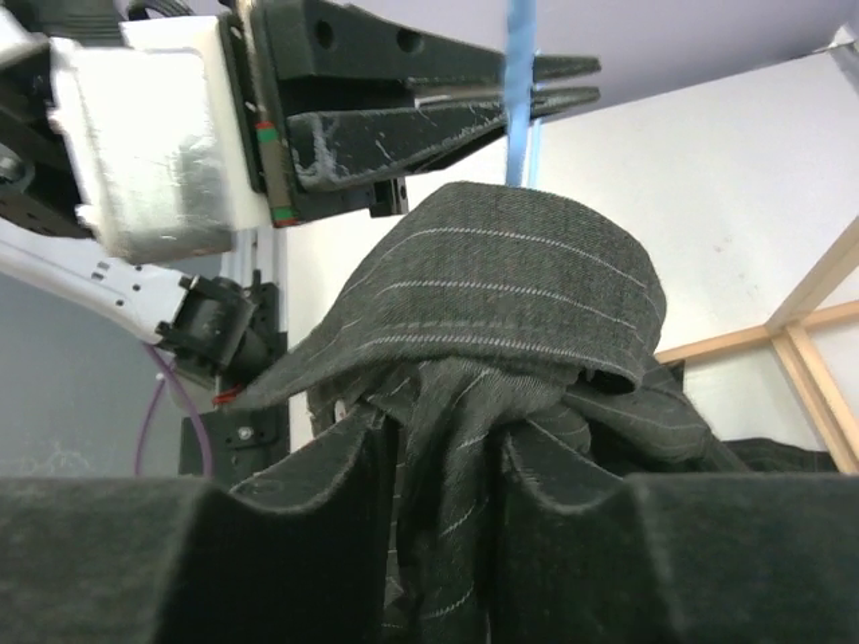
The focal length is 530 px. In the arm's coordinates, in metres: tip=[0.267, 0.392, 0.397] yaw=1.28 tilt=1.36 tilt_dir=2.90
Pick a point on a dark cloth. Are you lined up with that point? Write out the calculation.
Dark cloth: pixel (505, 307)
Going straight down, the gripper lands at: (434, 384)
Offset right in the picture ≈ 0.025 m
Offset up in the picture ≈ -0.002 m
Picture right, in the arm's axes = (cos(yaw), sin(yaw)) = (cos(1.28), sin(1.28)) = (0.287, 0.958)
Picture up, in the arm's axes = (-sin(yaw), cos(yaw)) = (-0.958, 0.287)
Move = offset right * picture right + offset up * picture up = 0.025 * (0.287, 0.958) + (-0.002) * (-0.958, 0.287) = (0.009, 0.023) m
New position = tip + move = (0.267, 0.392) + (0.009, 0.023) = (0.276, 0.415) m
Distance to move = sqrt(0.009^2 + 0.023^2) = 0.025 m
Lined up (within 0.02 m)? 0.025 >= 0.02, so no
